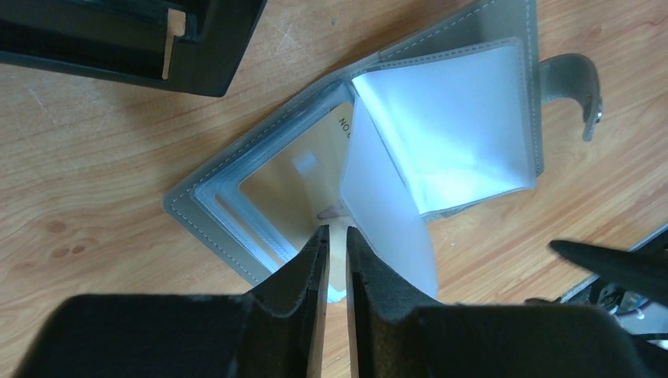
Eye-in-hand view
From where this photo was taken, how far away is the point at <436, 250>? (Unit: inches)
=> ~8.6 in.
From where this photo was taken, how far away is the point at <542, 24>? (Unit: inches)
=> ~6.8 in.
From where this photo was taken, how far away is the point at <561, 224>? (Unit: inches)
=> ~10.9 in.
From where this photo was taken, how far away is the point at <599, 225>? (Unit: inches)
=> ~12.2 in.
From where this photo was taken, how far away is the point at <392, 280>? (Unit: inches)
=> ~3.4 in.
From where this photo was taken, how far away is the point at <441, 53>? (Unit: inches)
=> ~5.4 in.
